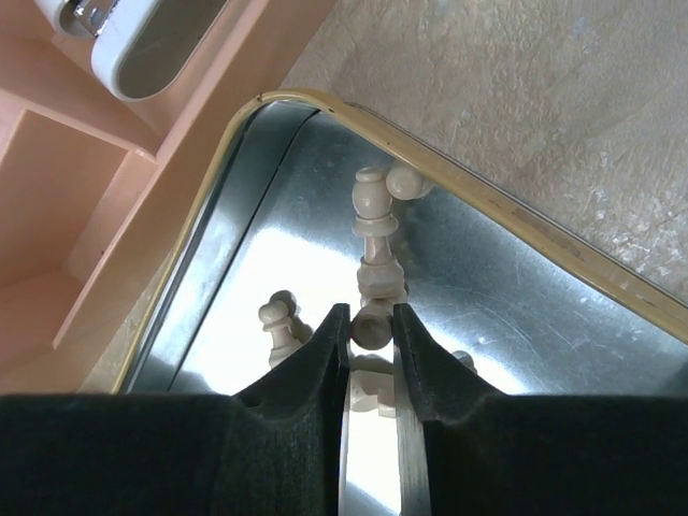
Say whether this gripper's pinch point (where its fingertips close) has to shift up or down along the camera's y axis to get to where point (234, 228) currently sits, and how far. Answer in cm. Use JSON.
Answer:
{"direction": "up", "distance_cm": 2.9}

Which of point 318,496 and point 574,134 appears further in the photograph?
point 574,134

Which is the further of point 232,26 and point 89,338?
point 89,338

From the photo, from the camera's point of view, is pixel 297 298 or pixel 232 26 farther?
pixel 297 298

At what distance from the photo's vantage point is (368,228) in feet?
0.499

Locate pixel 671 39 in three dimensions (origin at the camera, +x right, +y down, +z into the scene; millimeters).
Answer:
(102, -68, 138)

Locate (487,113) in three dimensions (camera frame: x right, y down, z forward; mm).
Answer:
(49, -49, 156)

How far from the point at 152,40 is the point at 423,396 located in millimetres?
117

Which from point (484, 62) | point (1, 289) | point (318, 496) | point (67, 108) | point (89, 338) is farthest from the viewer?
point (89, 338)

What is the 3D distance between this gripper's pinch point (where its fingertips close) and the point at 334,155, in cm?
5.9

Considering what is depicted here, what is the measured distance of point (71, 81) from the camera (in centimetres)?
14.2

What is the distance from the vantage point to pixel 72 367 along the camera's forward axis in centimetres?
20.2

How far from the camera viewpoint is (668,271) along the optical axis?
15.3 centimetres

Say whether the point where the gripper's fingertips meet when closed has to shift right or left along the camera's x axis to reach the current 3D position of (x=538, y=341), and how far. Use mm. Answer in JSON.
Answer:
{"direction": "right", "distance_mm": 62}

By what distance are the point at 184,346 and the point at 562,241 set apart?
0.158m

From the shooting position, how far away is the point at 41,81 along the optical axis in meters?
0.133

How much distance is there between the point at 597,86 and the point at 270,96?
105mm

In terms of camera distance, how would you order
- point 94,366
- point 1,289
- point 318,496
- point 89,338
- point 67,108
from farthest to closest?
1. point 94,366
2. point 89,338
3. point 1,289
4. point 67,108
5. point 318,496

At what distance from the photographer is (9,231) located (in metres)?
0.156

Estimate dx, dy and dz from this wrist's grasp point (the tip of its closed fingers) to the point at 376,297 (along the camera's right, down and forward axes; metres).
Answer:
(0.002, -0.005, 0.007)

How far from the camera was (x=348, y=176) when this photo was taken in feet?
0.558

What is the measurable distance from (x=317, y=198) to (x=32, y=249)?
0.339 ft

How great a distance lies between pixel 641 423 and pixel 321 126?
0.151 metres

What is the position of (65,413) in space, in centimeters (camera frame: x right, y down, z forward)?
(-2.0, 1.1, 3.5)

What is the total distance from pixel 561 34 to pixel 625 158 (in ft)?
0.148

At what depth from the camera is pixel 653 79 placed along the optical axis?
141 millimetres

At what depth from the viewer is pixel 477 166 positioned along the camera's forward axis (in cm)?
16.1
